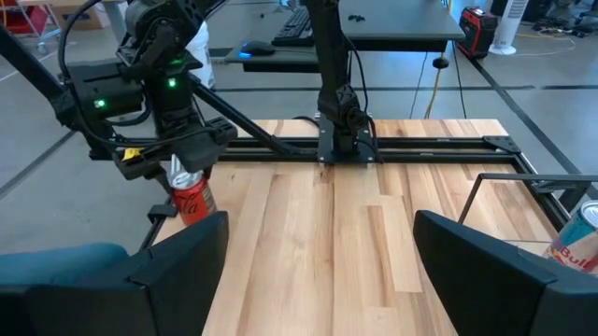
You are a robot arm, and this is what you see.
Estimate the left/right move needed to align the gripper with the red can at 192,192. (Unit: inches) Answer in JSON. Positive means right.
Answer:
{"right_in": -7.2}
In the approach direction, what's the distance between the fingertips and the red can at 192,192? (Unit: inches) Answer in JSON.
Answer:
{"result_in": 13.9}
